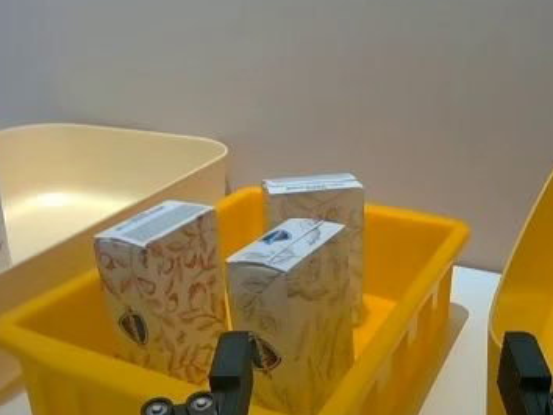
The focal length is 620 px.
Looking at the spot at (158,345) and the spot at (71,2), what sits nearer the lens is the spot at (158,345).
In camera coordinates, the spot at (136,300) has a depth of 32.1 cm.
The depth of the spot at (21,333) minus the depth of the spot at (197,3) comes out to -26.0 cm.
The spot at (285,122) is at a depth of 55.2 cm.
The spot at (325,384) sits 31.9 cm from the camera.
